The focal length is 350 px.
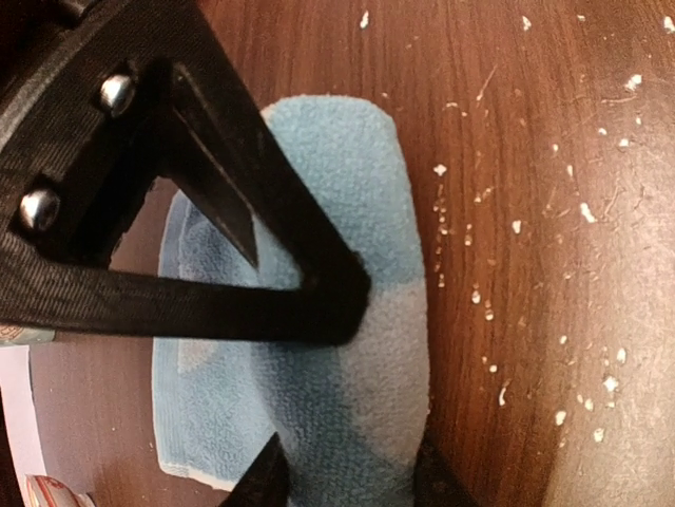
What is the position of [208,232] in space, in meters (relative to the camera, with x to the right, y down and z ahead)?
(-0.052, -0.012, 0.126)

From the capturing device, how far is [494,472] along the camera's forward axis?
8.7cm

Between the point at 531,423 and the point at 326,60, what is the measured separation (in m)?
0.15

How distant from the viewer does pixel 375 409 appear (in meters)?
0.07

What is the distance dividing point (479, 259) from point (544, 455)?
0.200 ft

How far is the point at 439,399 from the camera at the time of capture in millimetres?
98

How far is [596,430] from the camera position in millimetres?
74

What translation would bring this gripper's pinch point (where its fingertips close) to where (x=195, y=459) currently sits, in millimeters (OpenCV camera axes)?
(-60, 23, 23)

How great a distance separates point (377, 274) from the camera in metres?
0.07

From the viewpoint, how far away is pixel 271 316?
0.06 metres

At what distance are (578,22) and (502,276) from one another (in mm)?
91

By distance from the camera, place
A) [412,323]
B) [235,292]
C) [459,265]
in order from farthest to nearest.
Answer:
[459,265]
[412,323]
[235,292]

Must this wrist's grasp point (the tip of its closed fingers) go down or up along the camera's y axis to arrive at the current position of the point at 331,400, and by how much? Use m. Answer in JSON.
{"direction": "up", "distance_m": 0.024}

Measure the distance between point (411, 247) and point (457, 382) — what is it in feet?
0.15

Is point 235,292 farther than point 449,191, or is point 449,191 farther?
point 449,191

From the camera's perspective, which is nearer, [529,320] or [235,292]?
[235,292]

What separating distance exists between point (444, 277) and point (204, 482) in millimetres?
118

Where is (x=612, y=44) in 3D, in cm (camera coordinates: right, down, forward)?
(8.5, -7.0, 7.6)

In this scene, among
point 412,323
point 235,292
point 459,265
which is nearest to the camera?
point 235,292

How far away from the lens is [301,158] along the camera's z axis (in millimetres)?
77

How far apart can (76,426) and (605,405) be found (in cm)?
37.9

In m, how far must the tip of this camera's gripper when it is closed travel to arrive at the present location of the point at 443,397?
0.03

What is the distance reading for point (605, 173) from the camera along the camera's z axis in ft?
0.26

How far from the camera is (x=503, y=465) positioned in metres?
0.09

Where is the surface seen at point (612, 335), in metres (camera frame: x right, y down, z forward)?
(0.071, 0.019, 0.076)

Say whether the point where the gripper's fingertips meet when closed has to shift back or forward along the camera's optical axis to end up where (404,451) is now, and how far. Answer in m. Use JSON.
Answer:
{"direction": "back", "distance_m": 0.018}
